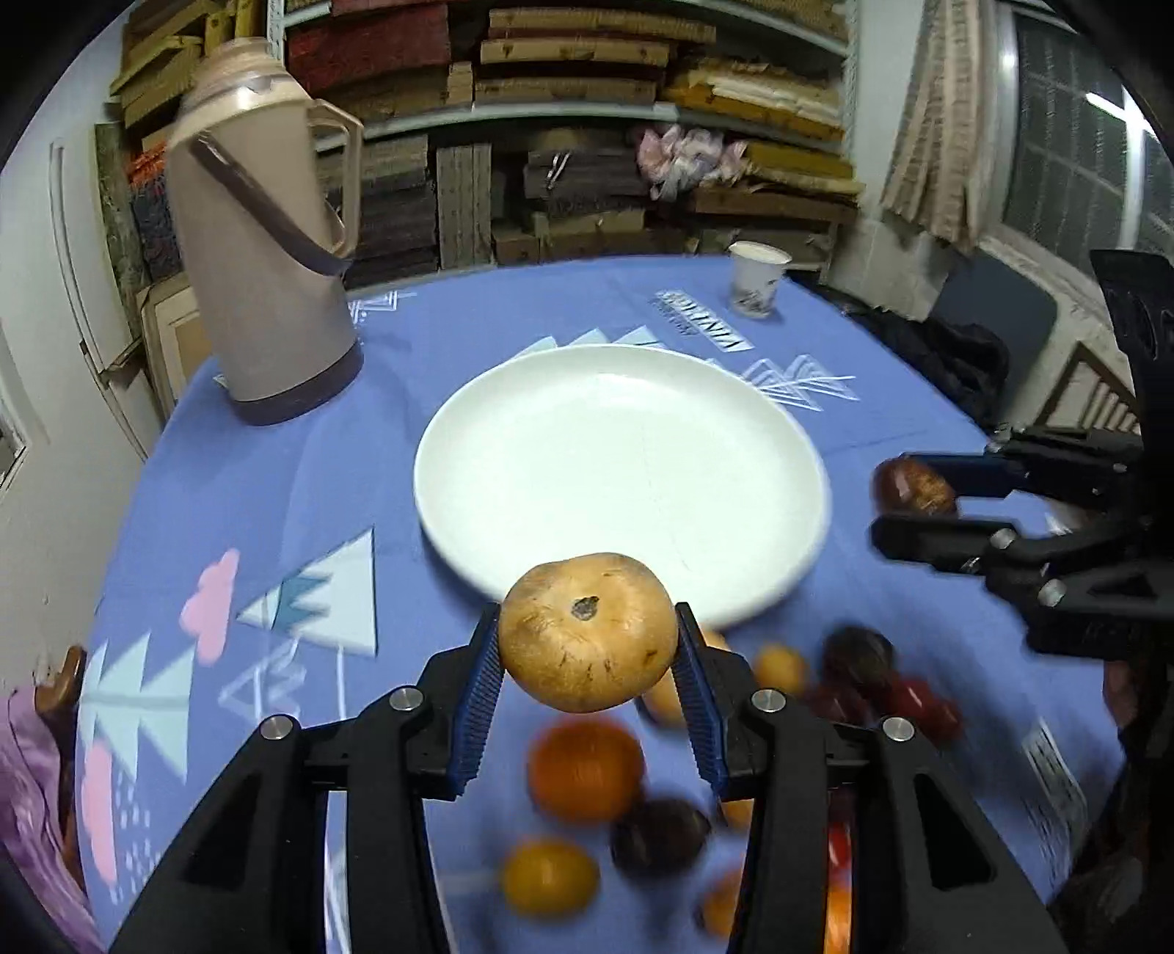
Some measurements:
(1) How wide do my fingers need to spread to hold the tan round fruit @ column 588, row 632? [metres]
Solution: Maybe 0.043 metres.
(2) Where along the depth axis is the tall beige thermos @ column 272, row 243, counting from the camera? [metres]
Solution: About 0.253 metres from the camera.
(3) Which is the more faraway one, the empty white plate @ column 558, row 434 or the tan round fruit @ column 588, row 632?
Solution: The more distant is the empty white plate.
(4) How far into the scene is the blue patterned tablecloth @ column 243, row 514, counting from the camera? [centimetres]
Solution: Close to 27.4 centimetres.
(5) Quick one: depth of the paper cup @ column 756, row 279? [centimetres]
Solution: The depth is 46.6 centimetres.
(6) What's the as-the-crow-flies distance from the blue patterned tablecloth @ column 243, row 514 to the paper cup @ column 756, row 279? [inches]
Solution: I'd say 22.6 inches.
